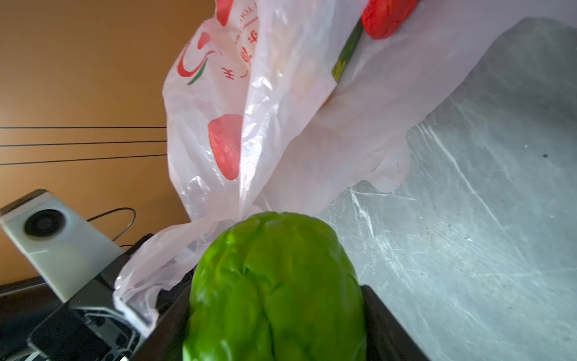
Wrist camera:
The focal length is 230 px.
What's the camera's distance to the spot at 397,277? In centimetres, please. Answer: 22.9 centimetres
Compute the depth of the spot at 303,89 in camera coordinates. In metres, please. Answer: 0.134 metres
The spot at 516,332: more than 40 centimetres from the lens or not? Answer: No
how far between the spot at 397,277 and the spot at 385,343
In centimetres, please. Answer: 18.9 centimetres
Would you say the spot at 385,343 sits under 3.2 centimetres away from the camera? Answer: No
